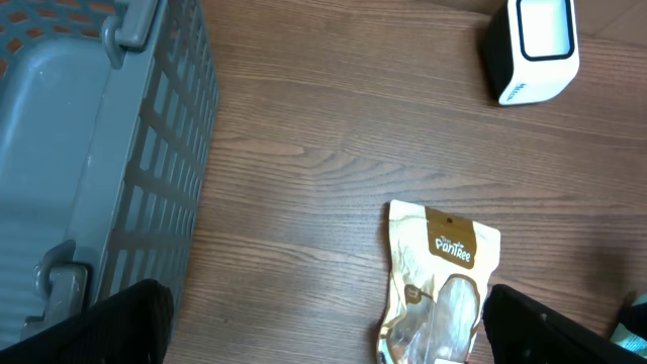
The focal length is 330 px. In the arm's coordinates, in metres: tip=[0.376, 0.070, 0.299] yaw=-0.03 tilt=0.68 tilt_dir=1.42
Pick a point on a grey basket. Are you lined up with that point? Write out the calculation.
Grey basket: at (66, 131)
Where the gripper would land if it went straight down: (297, 266)
Gap right in the image ~ -0.276 m
Gap up in the image ~ 0.149 m
Image right, in the arm's axes = (cos(yaw), sin(yaw)) = (cos(-0.03), sin(-0.03)) = (1.000, -0.030)
Image up, in the arm's axes = (-sin(yaw), cos(yaw)) = (0.030, 1.000)
Move = gap right * image right + gap up * image up = -0.276 * (1.000, -0.030) + 0.149 * (0.030, 1.000) = (-0.272, 0.157) m
Target = tip + move = (0.376, 0.070) + (-0.272, 0.157) = (0.104, 0.227) m
Length of the move = sqrt((-0.272)**2 + 0.157**2) = 0.314 m
Lined up (within 0.02 m)? 0.314 >= 0.02, so no
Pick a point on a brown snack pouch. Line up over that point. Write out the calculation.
Brown snack pouch: at (446, 247)
Where the gripper would land if it went straight down: (297, 266)
Gap right in the image ~ 0.165 m
Gap up in the image ~ 0.023 m
Image right, in the arm's axes = (cos(yaw), sin(yaw)) = (cos(-0.03), sin(-0.03)) = (1.000, -0.030)
Image up, in the arm's axes = (-sin(yaw), cos(yaw)) = (0.030, 1.000)
Move = gap right * image right + gap up * image up = 0.165 * (1.000, -0.030) + 0.023 * (0.030, 1.000) = (0.166, 0.018) m
Target = tip + move = (0.376, 0.070) + (0.166, 0.018) = (0.542, 0.088) m
Length of the move = sqrt(0.166**2 + 0.018**2) = 0.167 m
Lined up before the move (within 0.02 m)? 0.167 >= 0.02, so no
